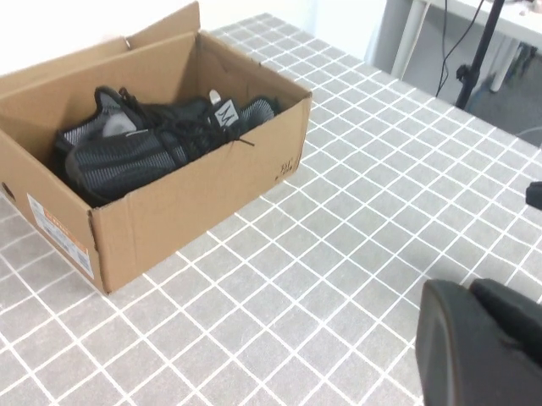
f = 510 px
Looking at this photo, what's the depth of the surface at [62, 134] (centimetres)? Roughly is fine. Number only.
59

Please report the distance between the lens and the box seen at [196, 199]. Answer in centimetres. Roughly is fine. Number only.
55

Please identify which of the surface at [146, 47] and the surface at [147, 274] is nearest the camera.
surface at [147, 274]

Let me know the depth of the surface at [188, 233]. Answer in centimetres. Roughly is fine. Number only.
58

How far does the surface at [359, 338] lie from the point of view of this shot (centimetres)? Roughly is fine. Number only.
52

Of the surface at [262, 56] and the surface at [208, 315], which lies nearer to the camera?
surface at [208, 315]

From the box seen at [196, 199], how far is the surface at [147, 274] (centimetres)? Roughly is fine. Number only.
10

